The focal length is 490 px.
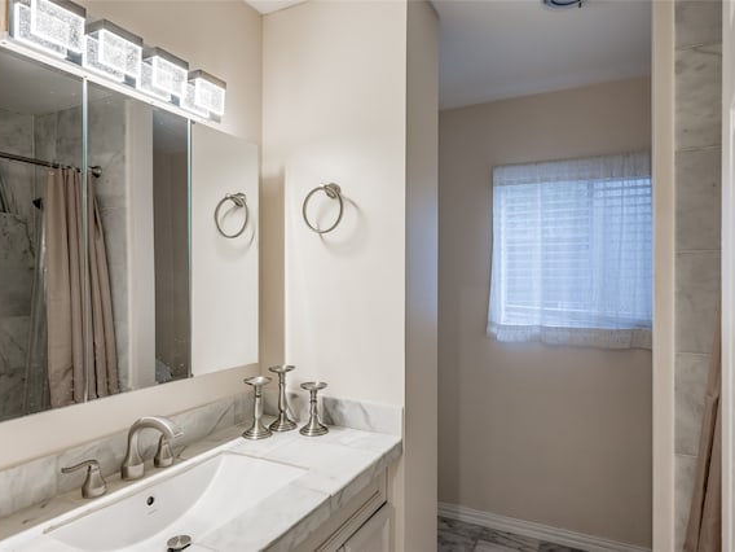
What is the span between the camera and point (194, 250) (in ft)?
5.43

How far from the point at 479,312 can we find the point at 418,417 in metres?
1.23

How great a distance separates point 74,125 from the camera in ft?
4.14

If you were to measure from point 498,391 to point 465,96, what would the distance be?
172 cm

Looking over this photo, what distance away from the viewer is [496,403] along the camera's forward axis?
2850mm

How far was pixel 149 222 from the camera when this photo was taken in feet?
4.87

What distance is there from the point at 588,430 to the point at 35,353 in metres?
2.55

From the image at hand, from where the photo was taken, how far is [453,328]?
2.97 meters

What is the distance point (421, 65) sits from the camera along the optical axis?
181cm

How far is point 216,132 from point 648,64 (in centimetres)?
208

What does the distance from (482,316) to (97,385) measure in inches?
83.5

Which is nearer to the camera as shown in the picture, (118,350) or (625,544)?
(118,350)

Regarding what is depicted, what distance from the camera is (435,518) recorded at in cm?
202

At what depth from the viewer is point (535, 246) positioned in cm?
276

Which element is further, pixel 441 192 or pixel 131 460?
pixel 441 192

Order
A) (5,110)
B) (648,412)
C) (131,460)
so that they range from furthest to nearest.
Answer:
(648,412)
(131,460)
(5,110)

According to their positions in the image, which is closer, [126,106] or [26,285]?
[26,285]

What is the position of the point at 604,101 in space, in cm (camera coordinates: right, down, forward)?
(126, -92, 260)

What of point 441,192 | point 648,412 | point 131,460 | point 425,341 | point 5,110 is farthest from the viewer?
point 441,192

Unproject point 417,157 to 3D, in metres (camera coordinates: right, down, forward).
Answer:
(0.18, -0.43, 1.78)

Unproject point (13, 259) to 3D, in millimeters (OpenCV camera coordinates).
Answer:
(-830, -38, 1131)

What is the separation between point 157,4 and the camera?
153cm

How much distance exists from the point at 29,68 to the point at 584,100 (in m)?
2.51
